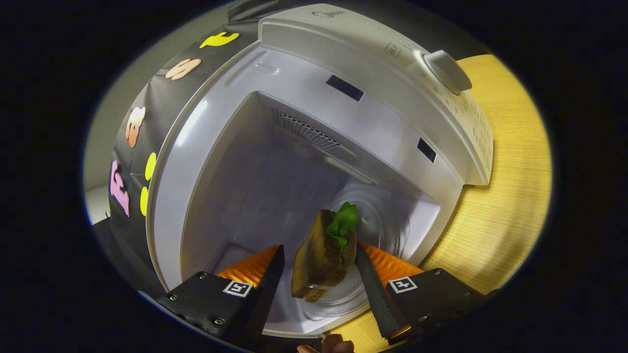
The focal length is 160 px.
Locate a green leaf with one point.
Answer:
[343,223]

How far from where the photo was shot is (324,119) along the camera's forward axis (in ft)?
0.268

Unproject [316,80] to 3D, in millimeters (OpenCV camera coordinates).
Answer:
(-1, -65, 72)

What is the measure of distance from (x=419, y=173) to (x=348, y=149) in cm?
5.9

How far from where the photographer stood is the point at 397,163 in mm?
99

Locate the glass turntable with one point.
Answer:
(382, 215)

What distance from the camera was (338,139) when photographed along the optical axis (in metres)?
0.100

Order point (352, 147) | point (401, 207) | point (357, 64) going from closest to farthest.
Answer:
point (357, 64) < point (352, 147) < point (401, 207)

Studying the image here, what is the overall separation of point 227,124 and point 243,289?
0.098 metres

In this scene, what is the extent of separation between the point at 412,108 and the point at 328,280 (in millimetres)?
145

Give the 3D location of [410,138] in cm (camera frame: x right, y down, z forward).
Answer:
(6.5, -3.5, 9.5)

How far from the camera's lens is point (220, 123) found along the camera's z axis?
0.067 metres

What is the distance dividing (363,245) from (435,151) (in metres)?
0.109

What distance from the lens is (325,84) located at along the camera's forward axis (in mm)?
74

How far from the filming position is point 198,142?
0.216ft

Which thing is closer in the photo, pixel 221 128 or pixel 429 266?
pixel 221 128

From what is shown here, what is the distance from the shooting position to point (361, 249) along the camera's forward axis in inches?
4.67

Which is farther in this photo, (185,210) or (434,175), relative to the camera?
(434,175)

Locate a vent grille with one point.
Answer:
(306,131)

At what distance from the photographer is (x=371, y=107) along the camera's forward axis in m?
0.083

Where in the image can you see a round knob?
(446, 71)

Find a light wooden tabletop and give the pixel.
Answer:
(510, 196)

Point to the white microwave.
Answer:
(343, 44)
